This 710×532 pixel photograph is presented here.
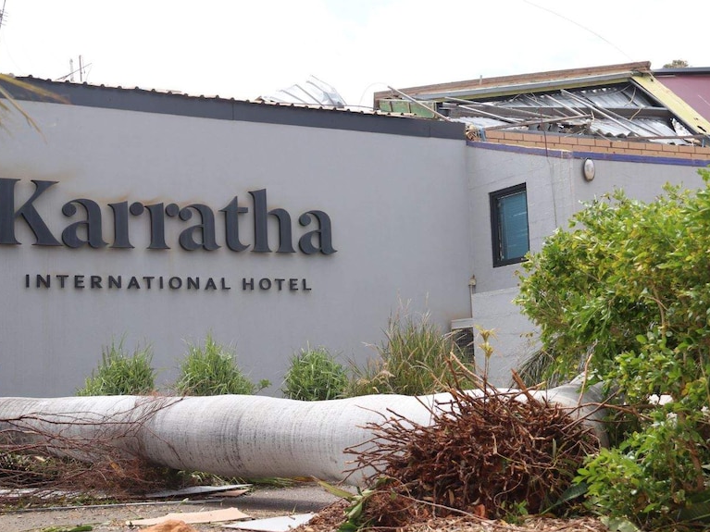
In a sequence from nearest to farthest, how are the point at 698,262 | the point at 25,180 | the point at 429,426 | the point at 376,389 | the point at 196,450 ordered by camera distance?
the point at 698,262
the point at 429,426
the point at 196,450
the point at 376,389
the point at 25,180

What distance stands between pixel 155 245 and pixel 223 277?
1035 mm

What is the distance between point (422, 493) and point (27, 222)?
8670 millimetres

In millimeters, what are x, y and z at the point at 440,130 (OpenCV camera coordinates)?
(1319, -2095, 14965)

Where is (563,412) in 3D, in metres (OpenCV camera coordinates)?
(1.08, 0.76, 5.00)

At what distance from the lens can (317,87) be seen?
17070 mm

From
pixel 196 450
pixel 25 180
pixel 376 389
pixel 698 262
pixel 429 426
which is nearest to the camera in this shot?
pixel 698 262

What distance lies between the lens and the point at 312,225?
45.5 ft

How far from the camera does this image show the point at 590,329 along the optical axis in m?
5.28

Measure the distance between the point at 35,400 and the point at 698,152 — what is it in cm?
1250

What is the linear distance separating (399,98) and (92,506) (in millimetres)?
13072

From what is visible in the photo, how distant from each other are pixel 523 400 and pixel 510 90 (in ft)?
50.5

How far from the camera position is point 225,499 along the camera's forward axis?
7124mm

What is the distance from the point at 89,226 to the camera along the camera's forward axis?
12391mm

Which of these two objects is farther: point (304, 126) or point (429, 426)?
point (304, 126)

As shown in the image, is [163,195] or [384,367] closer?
[384,367]

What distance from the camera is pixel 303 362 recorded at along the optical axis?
11196 mm

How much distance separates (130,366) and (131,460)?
3.67m

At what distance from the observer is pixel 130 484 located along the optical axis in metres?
7.17

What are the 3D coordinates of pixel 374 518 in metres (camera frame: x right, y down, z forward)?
(0.10, 1.25, 4.79)

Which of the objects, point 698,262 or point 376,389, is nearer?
point 698,262

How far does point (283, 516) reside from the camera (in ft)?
19.6

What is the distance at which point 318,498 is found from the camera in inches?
278
